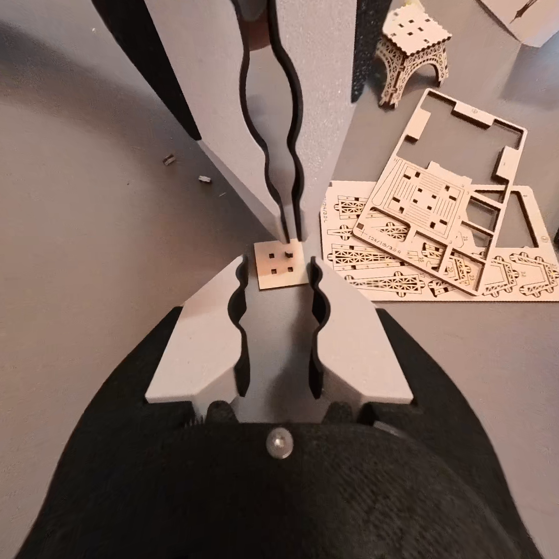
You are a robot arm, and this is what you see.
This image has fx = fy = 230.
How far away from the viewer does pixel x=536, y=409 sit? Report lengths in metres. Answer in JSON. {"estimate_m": 0.138}
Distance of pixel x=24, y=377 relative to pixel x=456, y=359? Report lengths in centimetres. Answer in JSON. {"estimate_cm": 25.0}
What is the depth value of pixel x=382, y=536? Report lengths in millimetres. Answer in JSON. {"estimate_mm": 38}
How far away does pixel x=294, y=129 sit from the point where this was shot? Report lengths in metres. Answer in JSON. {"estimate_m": 0.093}
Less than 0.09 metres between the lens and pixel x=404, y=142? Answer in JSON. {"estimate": false}
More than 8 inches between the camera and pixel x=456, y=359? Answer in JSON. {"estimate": false}
